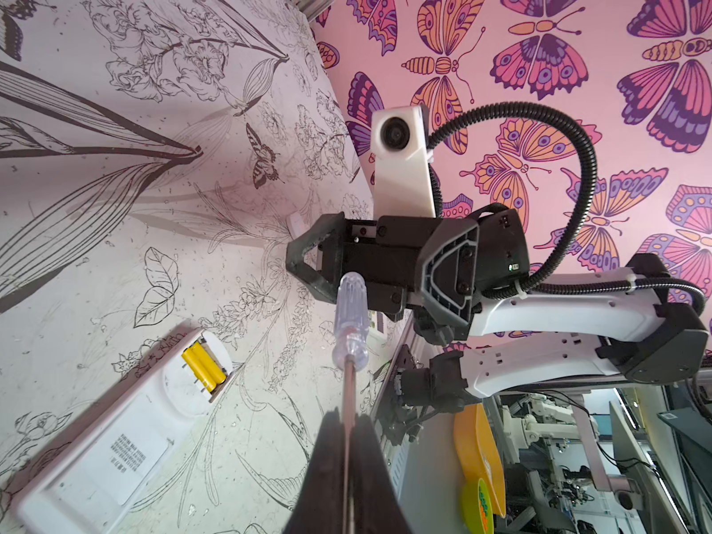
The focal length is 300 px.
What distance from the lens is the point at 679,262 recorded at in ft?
2.076

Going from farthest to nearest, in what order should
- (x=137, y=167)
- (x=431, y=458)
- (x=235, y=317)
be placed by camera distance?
(x=431, y=458) → (x=235, y=317) → (x=137, y=167)

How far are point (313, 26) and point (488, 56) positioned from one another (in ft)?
1.372

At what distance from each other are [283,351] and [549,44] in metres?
0.716

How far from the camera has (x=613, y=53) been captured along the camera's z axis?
561 millimetres

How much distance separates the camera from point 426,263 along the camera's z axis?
0.152m

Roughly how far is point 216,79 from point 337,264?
312 millimetres

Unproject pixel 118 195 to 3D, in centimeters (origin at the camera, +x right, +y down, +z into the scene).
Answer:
(-20.0, -5.6, 24.5)

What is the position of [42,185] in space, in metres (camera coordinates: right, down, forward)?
(-0.223, -0.054, 0.204)

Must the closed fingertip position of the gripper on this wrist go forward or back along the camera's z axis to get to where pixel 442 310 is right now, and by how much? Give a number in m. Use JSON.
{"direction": "forward", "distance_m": 0.079}

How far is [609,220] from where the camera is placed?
649 mm

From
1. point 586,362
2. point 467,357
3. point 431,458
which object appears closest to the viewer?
point 586,362

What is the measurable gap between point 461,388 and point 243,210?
0.418m

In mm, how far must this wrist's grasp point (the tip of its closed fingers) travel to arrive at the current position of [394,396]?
511

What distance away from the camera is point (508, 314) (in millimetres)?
328

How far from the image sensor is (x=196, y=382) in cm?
25.1

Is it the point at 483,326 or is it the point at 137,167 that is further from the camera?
the point at 483,326

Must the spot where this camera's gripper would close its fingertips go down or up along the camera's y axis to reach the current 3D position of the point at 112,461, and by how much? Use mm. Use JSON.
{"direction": "down", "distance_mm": 69}

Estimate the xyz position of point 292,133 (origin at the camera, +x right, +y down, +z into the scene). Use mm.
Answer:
(-109, -212, 503)

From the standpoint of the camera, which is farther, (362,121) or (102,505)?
(362,121)

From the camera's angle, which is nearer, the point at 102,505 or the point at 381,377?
the point at 102,505

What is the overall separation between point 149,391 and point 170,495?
0.081 meters

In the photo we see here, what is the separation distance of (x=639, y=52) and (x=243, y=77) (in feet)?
2.270

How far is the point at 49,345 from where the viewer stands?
18.9cm

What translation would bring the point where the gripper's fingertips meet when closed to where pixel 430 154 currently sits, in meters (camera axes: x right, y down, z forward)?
(0.058, -0.126, 0.125)

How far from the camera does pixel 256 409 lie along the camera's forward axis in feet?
1.033

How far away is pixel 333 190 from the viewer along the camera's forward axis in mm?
576
